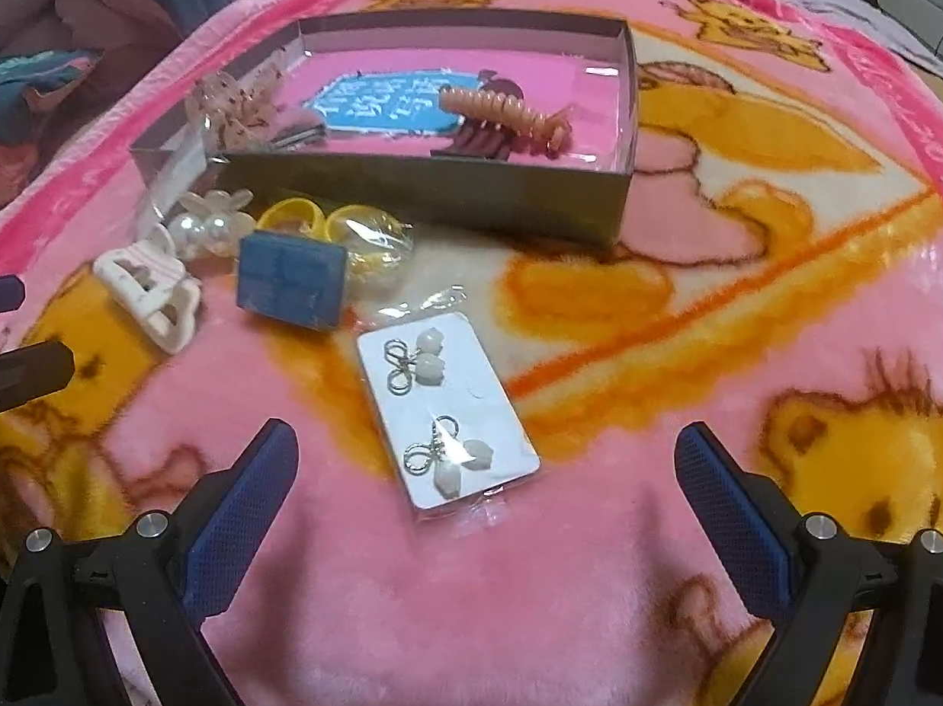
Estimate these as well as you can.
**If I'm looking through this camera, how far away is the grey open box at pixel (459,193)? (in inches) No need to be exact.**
8 in.

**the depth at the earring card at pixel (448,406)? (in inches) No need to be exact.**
6 in.

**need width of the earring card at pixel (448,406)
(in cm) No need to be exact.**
4 cm.

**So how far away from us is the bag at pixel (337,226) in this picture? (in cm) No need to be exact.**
20 cm.

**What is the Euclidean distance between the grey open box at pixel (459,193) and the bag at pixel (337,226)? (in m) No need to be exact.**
0.06 m.

